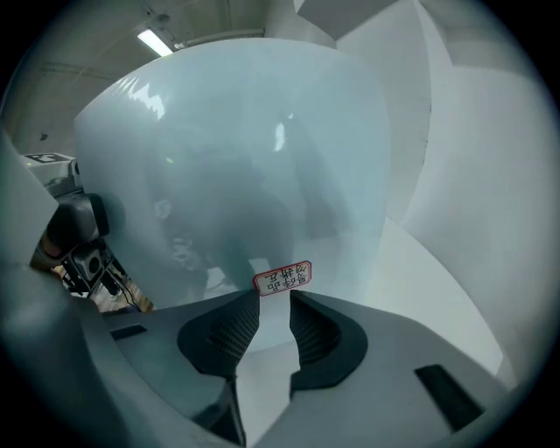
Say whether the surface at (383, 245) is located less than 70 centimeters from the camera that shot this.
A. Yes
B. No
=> A.
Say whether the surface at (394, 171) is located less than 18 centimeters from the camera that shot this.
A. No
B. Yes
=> A.
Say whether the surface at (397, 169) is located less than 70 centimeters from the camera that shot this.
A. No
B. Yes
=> B.
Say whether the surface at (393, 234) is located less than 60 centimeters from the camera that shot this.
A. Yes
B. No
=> A.
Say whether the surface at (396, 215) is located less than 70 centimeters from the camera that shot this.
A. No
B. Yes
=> B.
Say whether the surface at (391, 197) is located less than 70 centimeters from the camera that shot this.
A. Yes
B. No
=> A.
